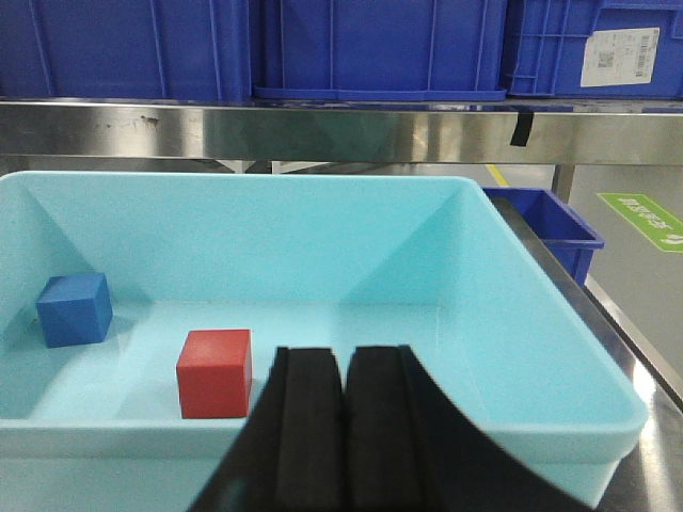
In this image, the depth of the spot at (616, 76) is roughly 75 centimetres.
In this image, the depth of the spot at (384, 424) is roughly 9 centimetres.
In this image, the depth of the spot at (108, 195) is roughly 37 centimetres.
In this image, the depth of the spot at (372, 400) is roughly 10 centimetres.
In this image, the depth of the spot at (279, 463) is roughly 7 centimetres.
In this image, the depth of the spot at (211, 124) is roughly 58 centimetres.
